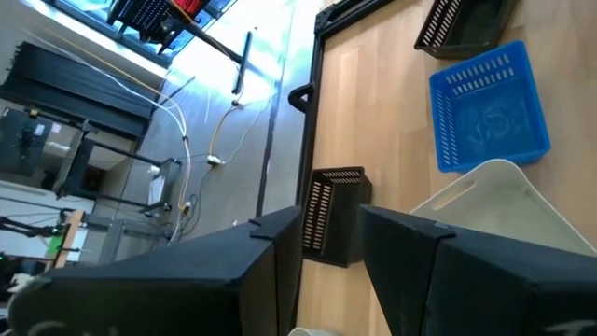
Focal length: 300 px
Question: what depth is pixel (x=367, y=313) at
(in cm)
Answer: It's about 44.3 cm away.

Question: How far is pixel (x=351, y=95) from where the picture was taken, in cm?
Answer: Depth: 64.5 cm.

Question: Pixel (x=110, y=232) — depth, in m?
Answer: Pixel (x=110, y=232) sits about 3.010 m away.

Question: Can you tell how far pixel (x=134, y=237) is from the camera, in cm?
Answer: Roughly 339.6 cm.

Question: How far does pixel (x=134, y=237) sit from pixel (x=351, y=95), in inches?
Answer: Roughly 138.4 in.

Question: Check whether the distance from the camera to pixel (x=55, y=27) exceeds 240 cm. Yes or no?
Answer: Yes.

